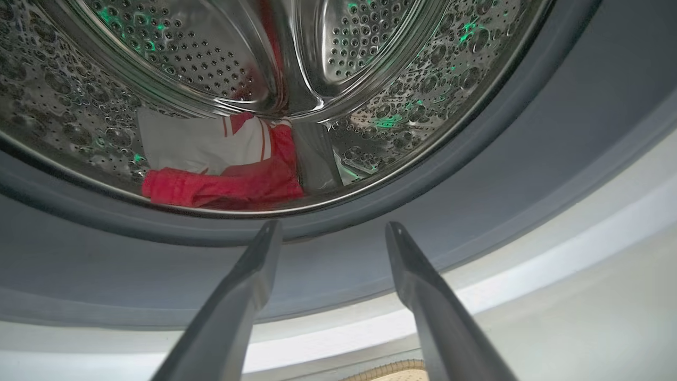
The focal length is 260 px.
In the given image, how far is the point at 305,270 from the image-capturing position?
172mm

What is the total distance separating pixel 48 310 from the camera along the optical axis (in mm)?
118

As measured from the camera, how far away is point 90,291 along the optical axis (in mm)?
133

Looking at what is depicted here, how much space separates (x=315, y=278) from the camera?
169mm

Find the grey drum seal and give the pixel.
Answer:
(477, 201)

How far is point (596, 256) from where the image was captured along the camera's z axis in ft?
0.46

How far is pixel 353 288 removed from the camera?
0.16 metres

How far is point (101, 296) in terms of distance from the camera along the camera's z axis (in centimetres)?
13.4

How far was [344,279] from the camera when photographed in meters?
0.17
